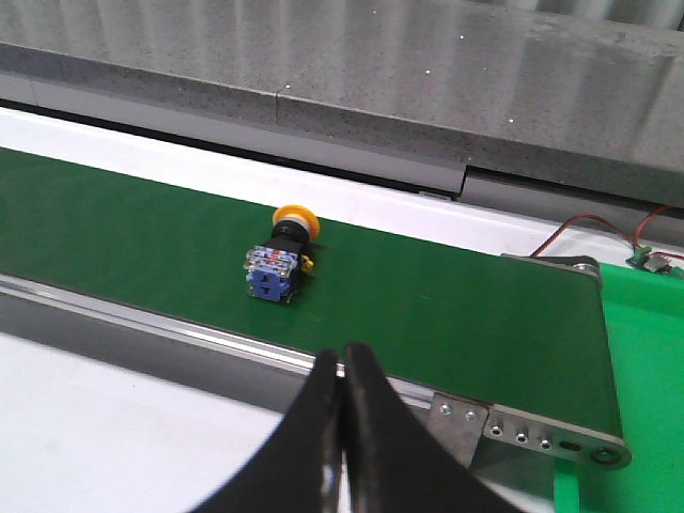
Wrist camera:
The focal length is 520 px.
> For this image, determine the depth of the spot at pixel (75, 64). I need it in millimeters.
Its depth is about 661 millimeters.
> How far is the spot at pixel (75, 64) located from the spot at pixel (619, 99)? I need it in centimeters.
68.2 centimeters
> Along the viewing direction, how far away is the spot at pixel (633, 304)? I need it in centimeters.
48.9 centimeters.
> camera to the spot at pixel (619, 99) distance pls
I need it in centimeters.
About 66.9 centimeters from the camera.
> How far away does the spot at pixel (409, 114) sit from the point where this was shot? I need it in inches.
23.0 inches.
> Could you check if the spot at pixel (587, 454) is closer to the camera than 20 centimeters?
no
